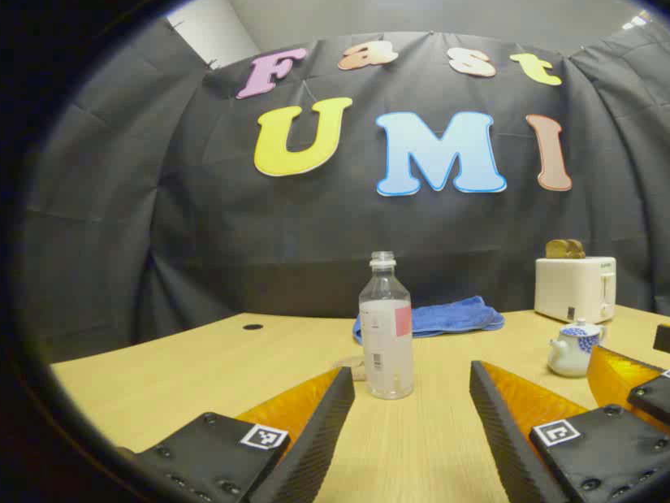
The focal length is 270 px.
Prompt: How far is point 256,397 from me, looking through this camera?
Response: 31.5 cm

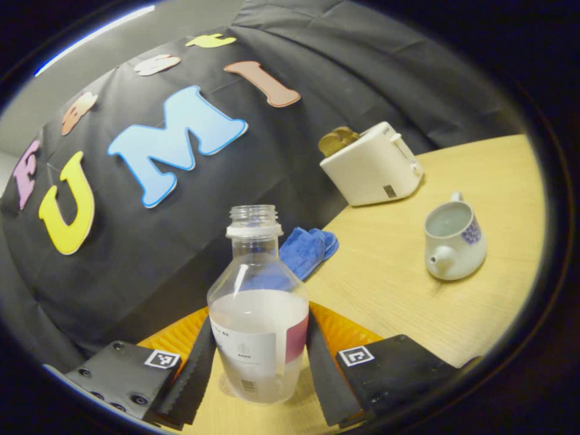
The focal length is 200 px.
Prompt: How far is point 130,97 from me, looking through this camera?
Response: 37.7 cm

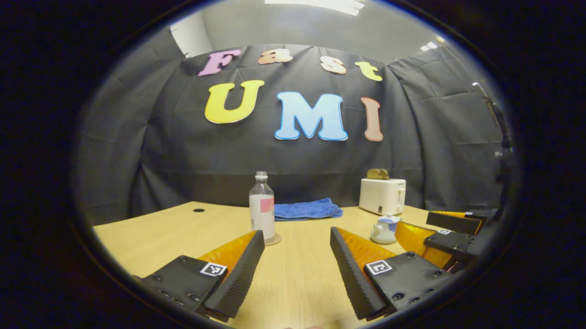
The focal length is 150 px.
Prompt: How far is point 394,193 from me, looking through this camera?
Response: 48.6 cm

